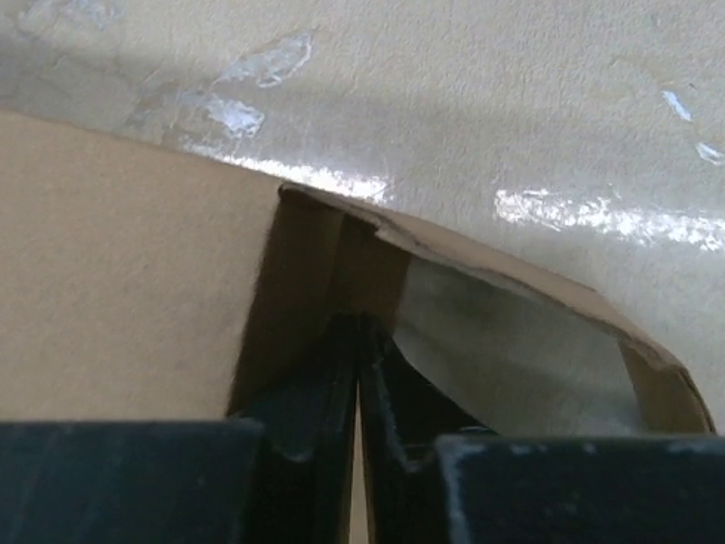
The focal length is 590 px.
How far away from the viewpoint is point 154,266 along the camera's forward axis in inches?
3.56

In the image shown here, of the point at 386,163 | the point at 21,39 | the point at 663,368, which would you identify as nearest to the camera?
the point at 663,368

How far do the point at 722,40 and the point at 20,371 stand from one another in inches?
6.83

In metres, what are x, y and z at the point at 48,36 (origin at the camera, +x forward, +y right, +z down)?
(0.209, -0.115, -0.086)

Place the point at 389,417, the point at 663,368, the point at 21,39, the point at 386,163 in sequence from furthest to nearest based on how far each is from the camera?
the point at 21,39
the point at 386,163
the point at 663,368
the point at 389,417

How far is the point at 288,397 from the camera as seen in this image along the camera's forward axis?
0.091 meters

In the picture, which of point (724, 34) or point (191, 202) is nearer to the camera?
point (191, 202)

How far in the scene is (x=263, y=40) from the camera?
183mm

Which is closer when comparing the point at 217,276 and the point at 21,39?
the point at 217,276

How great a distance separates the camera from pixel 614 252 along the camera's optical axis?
0.153m

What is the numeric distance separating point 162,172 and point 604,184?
11.5cm

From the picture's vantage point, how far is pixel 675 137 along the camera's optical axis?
14.9cm

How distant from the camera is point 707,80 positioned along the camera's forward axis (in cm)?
14.6

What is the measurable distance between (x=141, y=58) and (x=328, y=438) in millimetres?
170

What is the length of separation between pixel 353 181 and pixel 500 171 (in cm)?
4.3

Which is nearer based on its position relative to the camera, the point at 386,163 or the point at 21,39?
the point at 386,163

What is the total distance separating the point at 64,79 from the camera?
8.13 inches

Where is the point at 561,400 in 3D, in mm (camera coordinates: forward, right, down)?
(158, 53, 35)

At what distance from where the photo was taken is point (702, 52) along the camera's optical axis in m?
0.147

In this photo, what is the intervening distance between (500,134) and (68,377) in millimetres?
123

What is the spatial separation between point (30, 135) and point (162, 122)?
0.102m

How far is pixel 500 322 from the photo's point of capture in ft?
0.533

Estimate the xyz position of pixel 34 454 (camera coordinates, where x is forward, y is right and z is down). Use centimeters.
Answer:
(3.3, -1.9, 1.0)
